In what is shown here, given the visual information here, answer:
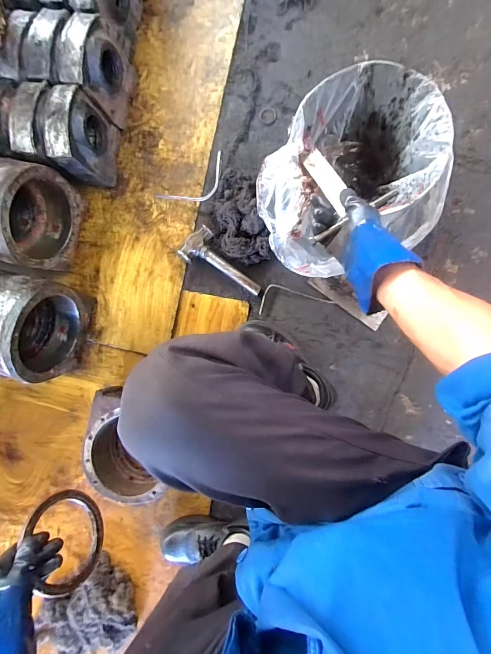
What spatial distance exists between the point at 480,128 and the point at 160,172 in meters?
0.765

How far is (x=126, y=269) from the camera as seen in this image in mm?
883

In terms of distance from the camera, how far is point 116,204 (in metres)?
0.892

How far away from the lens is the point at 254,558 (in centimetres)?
40.5

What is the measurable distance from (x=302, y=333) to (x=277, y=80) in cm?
63.0

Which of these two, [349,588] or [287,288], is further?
[287,288]

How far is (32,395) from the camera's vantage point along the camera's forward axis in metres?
0.899

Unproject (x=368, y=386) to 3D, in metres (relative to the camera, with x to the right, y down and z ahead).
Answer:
(0.287, 0.139, 0.790)

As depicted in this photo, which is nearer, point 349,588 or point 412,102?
point 349,588

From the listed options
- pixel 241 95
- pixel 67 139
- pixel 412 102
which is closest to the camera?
pixel 412 102

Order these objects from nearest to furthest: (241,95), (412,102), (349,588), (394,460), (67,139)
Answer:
(349,588) → (394,460) → (412,102) → (67,139) → (241,95)

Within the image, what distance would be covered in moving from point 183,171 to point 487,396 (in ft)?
2.666

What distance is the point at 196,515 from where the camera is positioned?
81.6 cm

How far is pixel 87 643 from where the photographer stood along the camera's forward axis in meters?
0.788

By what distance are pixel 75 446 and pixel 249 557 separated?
636 mm

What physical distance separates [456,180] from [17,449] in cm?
127.1

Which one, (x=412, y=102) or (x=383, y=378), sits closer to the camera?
(x=412, y=102)

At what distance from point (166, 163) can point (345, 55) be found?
503 mm

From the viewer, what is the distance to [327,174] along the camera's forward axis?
0.615 metres

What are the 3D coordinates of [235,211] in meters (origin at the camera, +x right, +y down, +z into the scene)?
(-0.024, -0.271, 0.799)

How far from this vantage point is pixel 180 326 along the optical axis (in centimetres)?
85.7

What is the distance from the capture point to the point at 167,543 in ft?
2.522

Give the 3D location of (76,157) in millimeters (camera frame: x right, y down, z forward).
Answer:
(-370, -371, 741)
